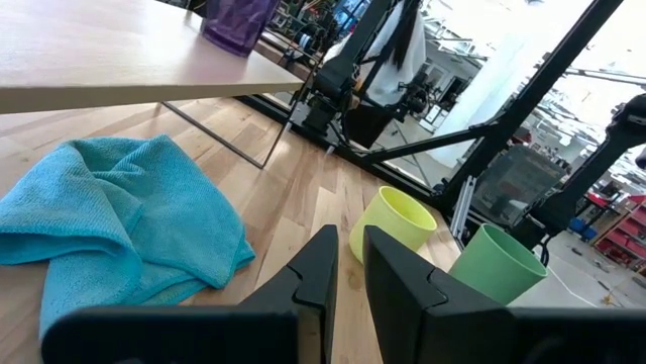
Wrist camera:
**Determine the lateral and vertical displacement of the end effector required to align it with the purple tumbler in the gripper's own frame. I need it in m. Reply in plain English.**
You point straight at the purple tumbler after moving 0.107 m to the left and 0.105 m up.

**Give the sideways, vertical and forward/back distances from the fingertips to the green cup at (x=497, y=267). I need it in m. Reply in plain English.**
Using the gripper's own axes, the move from the fingertips to the green cup at (x=497, y=267) is 0.181 m to the right, 0.156 m down and 0.215 m forward.

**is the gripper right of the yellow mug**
Nope.

